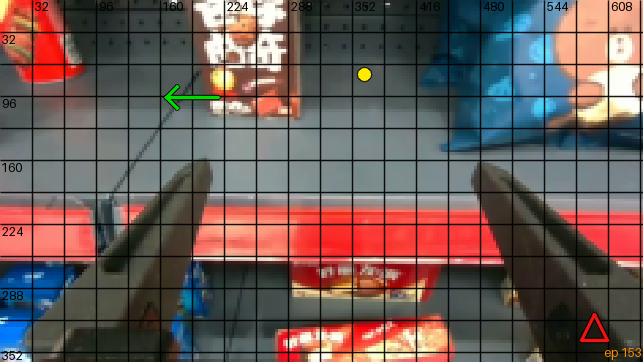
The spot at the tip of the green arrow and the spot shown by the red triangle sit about 399 millimeters from each other.
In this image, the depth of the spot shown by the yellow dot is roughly 428 millimeters.
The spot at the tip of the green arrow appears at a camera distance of 374 millimeters.
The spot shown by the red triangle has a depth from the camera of 67 millimeters.
